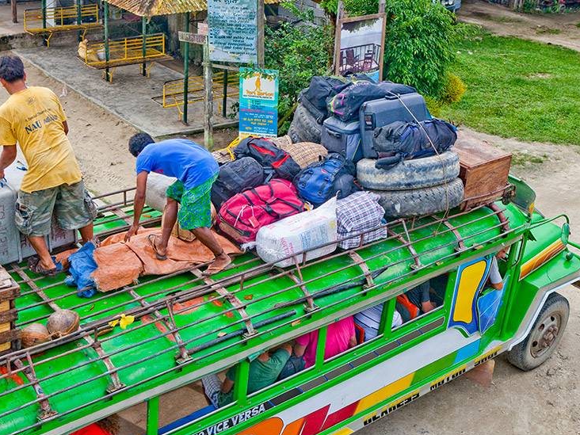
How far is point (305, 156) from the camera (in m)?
6.172
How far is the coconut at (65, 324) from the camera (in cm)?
421.1
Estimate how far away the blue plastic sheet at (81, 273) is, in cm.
481.6
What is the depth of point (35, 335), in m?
4.211
